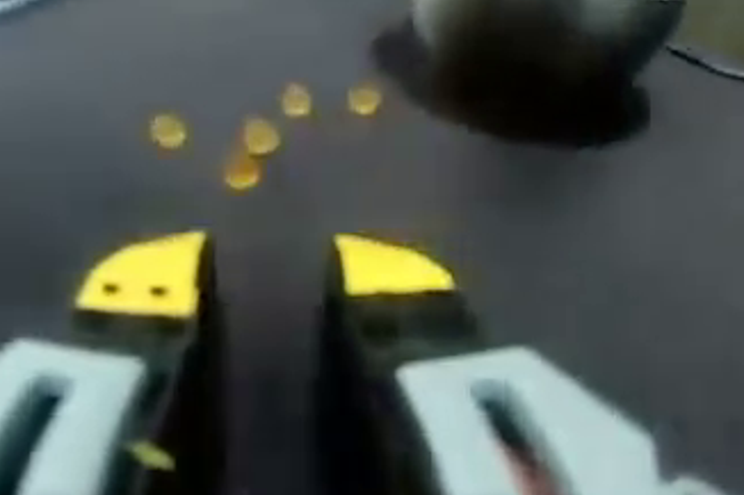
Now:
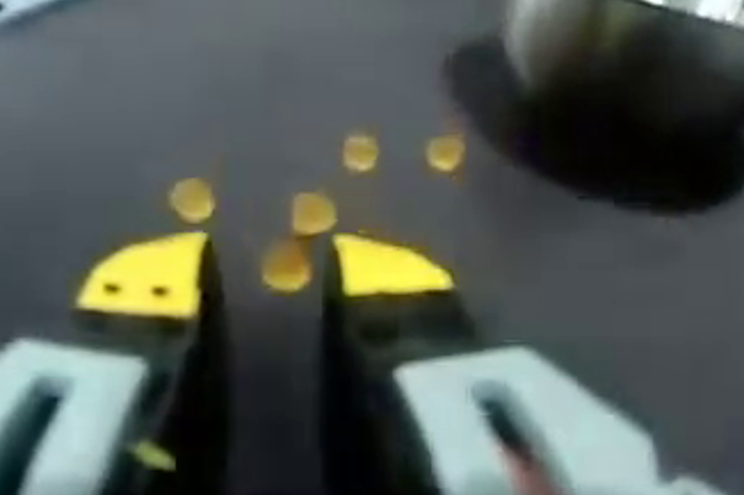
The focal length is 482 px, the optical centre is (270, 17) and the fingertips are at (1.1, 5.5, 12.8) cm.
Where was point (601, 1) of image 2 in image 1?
out of view
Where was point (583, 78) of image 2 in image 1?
[486, 45]
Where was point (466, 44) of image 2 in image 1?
[389, 28]
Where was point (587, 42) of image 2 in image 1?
[485, 14]
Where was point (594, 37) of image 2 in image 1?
[491, 10]
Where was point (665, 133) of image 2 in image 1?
[566, 90]
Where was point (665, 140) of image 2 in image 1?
[566, 96]
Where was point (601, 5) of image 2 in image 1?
out of view
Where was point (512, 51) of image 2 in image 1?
[419, 26]
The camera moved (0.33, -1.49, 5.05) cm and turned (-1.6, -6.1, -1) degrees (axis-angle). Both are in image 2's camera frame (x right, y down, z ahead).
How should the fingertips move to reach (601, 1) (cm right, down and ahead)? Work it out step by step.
In image 1: out of view, so can't triangulate
Estimated depth ≈ 13.5 cm
Right of the camera ≈ 11.2 cm
Down from the camera ≈ -0.6 cm
Offset = (right, down, depth) − fingertips = (11.2, -0.6, 13.5) − (1.1, 5.5, 12.8) = (10.1, -6.1, 0.7) cm
Between the fingers? no
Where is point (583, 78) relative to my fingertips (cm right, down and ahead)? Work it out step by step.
In image 1: (486, 45)
Lens distortion: too large to triangulate
Estimated depth ≈ 15.8 cm
Right of the camera ≈ 12.2 cm
Down from the camera ≈ 2.4 cm
Offset = (right, down, depth) − fingertips = (12.2, 2.4, 15.8) − (1.1, 5.5, 12.8) = (11.1, -3.1, 3.0) cm
Between the fingers? no
